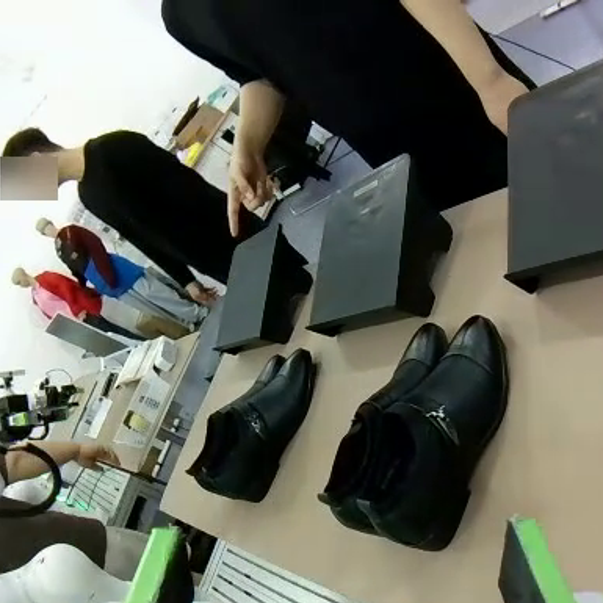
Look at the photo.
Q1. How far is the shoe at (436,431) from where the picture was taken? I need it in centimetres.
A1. roughly 54.9 cm

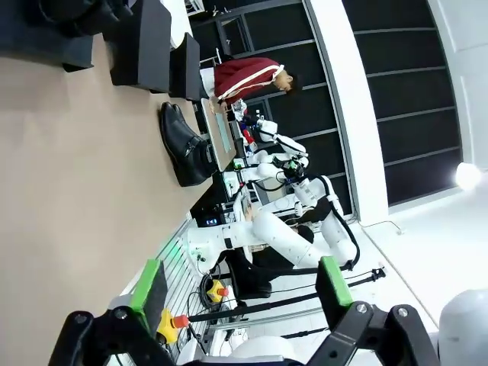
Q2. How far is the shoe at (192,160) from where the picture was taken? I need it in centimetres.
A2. roughly 80.8 cm

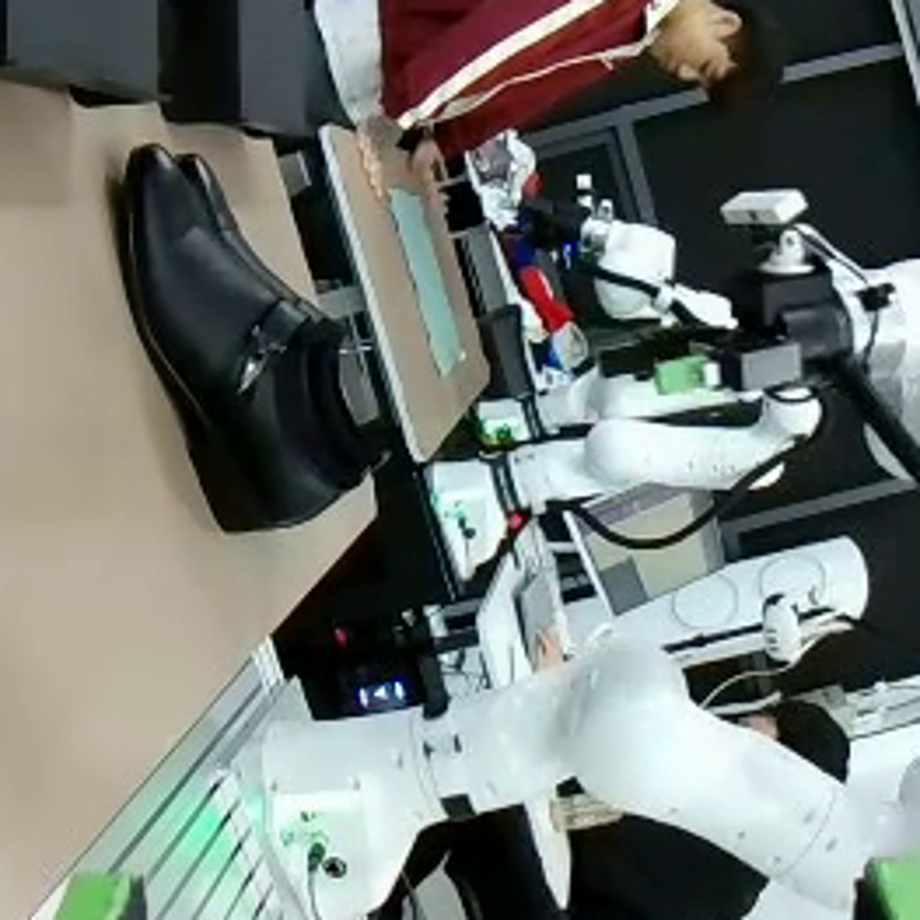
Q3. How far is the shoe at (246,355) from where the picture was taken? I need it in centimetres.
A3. roughly 79.2 cm

